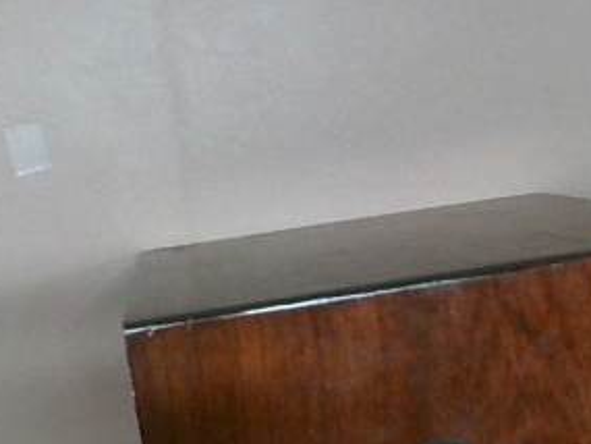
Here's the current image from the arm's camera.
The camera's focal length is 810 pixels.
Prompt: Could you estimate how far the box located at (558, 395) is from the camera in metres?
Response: 0.325 meters

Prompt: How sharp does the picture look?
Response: Soft and slightly blurry

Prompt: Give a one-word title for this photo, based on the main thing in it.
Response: Furniture

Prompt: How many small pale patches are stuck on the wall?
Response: There is one small pale patch on the wall.

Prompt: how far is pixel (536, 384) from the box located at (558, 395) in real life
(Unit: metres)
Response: 0.010 meters

